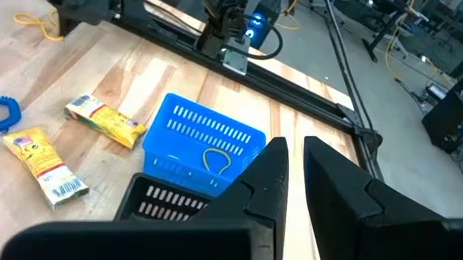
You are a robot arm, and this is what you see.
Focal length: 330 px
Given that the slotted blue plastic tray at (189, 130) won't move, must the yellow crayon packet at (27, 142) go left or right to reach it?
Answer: right
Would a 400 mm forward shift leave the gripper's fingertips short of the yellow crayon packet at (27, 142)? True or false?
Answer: false
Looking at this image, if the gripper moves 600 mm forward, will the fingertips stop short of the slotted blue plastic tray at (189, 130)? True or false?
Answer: false
